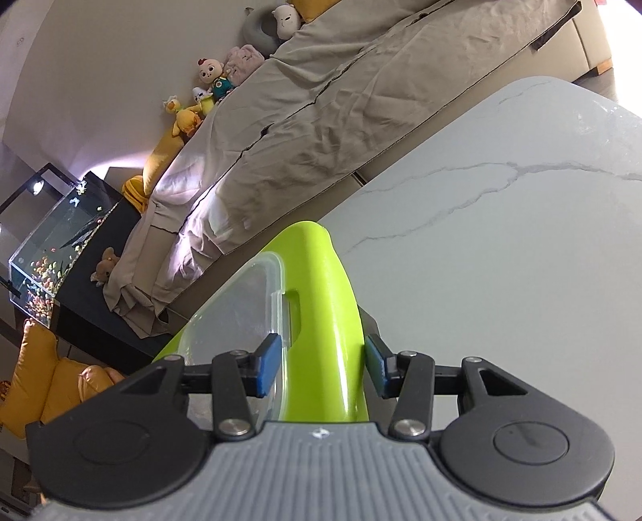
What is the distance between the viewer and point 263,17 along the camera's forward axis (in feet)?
3.46

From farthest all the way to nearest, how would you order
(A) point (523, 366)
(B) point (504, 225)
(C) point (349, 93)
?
(C) point (349, 93)
(B) point (504, 225)
(A) point (523, 366)

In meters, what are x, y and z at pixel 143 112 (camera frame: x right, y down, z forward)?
(-1.049, -0.937, 1.357)

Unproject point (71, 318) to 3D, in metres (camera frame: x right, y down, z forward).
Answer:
(-1.261, 0.238, 1.103)

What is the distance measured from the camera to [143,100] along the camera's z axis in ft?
4.28

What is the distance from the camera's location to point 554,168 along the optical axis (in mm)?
255

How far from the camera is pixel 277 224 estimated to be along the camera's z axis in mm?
994

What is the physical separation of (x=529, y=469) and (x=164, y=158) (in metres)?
1.79

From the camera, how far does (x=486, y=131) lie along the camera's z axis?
36.9cm

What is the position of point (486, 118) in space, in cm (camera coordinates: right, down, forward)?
(26.5, -24.7, 38.2)

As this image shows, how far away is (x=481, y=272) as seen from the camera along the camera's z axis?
0.27m

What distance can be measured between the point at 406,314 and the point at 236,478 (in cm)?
29.2

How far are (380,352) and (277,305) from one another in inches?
3.34

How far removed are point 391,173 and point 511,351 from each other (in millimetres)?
360

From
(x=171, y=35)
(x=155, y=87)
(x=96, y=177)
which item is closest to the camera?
(x=171, y=35)

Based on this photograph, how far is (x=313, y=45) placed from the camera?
3.443ft

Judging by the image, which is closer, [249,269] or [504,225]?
[249,269]

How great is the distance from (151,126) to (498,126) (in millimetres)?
1786

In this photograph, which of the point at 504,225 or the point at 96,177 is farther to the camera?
the point at 96,177

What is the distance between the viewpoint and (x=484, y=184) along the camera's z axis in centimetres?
32.5

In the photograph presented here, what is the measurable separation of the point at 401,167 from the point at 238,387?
0.47 meters

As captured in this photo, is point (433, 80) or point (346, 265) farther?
point (433, 80)

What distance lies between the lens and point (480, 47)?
0.58 meters
